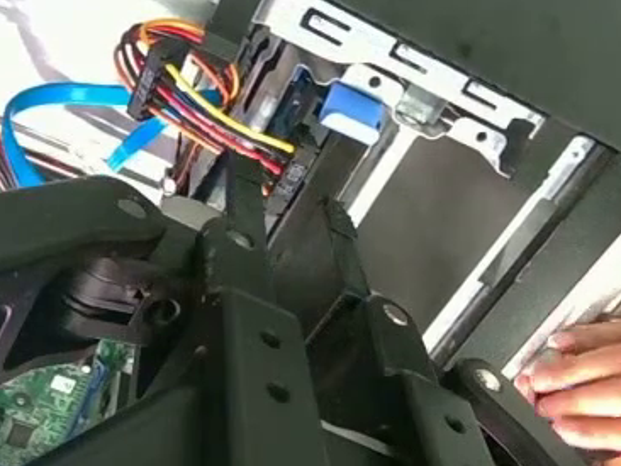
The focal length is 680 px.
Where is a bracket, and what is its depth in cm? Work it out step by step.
Location: (353, 105)
Edge pixels: (323, 100), (382, 125)
Apparent span = sqrt((382 - 323)**2 + (125 - 100)**2) = 64 px
Actual span ~ 1.9 cm
Depth = focal length * actual span / apparent span = 680 * 1.9 / 64 = 20.2 cm
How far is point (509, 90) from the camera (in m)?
0.169
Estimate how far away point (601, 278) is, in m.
0.413
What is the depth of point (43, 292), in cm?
10.2
